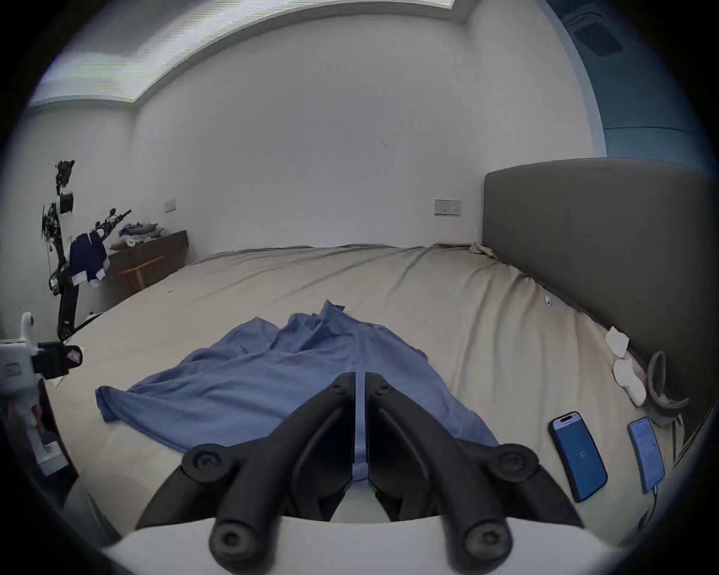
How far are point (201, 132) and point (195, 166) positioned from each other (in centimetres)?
28.2

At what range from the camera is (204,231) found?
135.9cm

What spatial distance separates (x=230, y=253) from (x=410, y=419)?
1608 millimetres

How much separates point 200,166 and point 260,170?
0.576m

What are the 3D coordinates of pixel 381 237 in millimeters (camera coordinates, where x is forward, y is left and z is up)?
(1313, -141, 316)

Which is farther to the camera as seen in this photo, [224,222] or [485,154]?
[224,222]

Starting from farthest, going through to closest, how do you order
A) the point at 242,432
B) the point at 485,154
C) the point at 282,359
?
1. the point at 485,154
2. the point at 282,359
3. the point at 242,432

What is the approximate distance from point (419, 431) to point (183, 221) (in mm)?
2049

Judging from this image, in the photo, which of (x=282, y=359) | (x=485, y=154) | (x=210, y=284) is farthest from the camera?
(x=485, y=154)

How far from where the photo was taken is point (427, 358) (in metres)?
0.361

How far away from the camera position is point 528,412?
0.717 ft

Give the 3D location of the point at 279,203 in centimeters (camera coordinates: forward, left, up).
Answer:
(126.5, 52.3, 55.1)

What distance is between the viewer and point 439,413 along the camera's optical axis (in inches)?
9.38

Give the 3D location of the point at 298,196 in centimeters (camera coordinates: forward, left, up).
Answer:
(124.3, 38.6, 58.1)

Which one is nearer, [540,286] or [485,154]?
[540,286]

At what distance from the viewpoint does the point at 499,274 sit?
762 mm

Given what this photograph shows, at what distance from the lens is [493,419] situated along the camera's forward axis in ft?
0.746

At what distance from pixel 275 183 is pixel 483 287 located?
4.285 ft

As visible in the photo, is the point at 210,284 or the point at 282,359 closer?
the point at 282,359

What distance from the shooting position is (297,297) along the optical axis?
63.1 cm

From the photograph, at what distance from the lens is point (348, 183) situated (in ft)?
3.916

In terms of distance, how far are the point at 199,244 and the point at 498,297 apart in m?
1.961

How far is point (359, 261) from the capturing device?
38.71 inches
